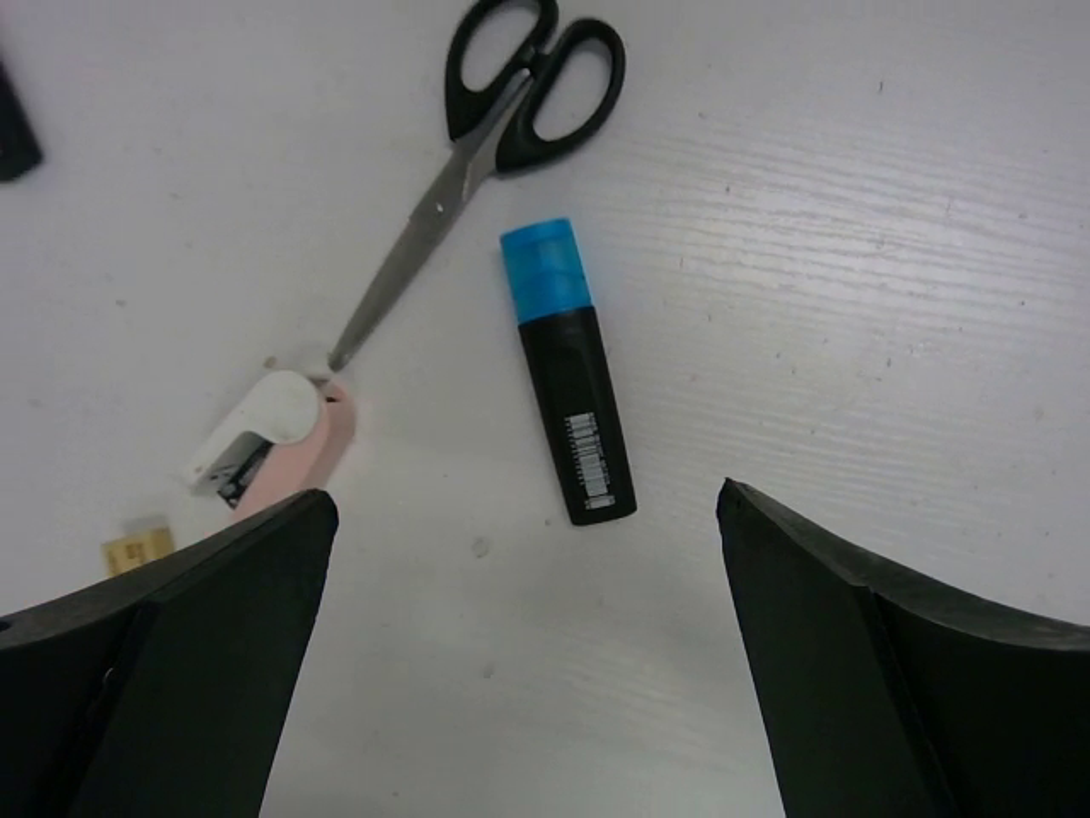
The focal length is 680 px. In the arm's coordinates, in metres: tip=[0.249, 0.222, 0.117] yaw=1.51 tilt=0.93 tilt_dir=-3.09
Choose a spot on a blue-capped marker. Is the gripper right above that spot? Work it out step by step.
Blue-capped marker: pixel (566, 392)
Where the gripper would land: (570, 481)
Gap right in the picture ≈ -0.001 m
Gap up in the picture ≈ 0.029 m
Picture right, in the arm's axes = (cos(yaw), sin(yaw)) = (cos(1.51), sin(1.51)) = (0.061, 0.998)
Picture up, in the arm's axes = (-sin(yaw), cos(yaw)) = (-0.998, 0.061)
Move = gap right × picture right + gap up × picture up = -0.001 × (0.061, 0.998) + 0.029 × (-0.998, 0.061) = (-0.029, 0.001) m
Target = tip + move = (0.249, 0.222) + (-0.029, 0.001) = (0.220, 0.223) m
Length of the move = √((-0.029)² + 0.001²) = 0.029 m
Lined up (within 0.02 m)? 0.029 ≥ 0.02, so no
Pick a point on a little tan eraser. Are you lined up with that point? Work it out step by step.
Little tan eraser: pixel (135, 549)
Where the gripper would land: (570, 481)
Gap right in the picture ≈ -0.170 m
Gap up in the picture ≈ -0.026 m
Picture right, in the arm's axes = (cos(yaw), sin(yaw)) = (cos(1.51), sin(1.51)) = (0.061, 0.998)
Picture up, in the arm's axes = (-sin(yaw), cos(yaw)) = (-0.998, 0.061)
Move = gap right × picture right + gap up × picture up = -0.170 × (0.061, 0.998) + (-0.026) × (-0.998, 0.061) = (0.016, -0.171) m
Target = tip + move = (0.249, 0.222) + (0.016, -0.171) = (0.265, 0.051) m
Length of the move = √(0.016² + (-0.171)²) = 0.172 m
Lined up (within 0.02 m)? 0.172 ≥ 0.02, so no
